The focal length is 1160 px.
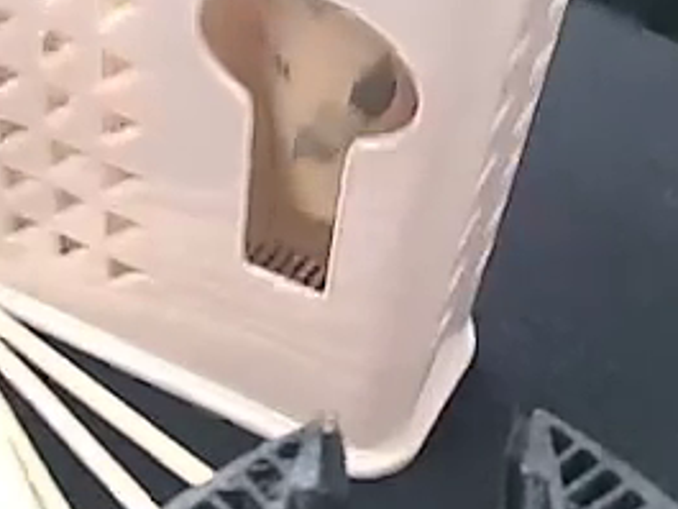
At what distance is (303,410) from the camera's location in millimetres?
307

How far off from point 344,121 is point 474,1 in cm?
4.8

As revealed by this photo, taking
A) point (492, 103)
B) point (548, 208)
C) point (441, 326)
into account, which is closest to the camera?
point (492, 103)

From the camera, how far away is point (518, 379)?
0.336 meters

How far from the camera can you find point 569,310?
360mm

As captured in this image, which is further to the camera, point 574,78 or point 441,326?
point 574,78

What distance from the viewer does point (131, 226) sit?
29.2cm

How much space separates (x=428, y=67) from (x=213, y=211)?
0.076 m

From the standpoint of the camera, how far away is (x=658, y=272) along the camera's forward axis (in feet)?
1.240

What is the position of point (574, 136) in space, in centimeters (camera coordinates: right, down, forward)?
(8.8, -4.4, 42.8)

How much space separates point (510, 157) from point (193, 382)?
10.9 centimetres

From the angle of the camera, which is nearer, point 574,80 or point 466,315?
point 466,315

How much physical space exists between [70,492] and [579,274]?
174 mm

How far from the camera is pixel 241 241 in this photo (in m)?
0.278

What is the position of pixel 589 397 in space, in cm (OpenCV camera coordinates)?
(7.3, 4.2, 33.4)

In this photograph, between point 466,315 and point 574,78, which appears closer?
point 466,315

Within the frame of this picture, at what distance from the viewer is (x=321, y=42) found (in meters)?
0.236

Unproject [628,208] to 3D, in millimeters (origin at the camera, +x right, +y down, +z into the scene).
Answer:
(101, -16, 401)

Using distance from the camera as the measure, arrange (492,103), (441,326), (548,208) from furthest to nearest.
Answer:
1. (548,208)
2. (441,326)
3. (492,103)

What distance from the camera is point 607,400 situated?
13.14 inches

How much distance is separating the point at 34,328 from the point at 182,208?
0.076 meters

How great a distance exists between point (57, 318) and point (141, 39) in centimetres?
10.5

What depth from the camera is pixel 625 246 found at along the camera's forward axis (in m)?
0.386
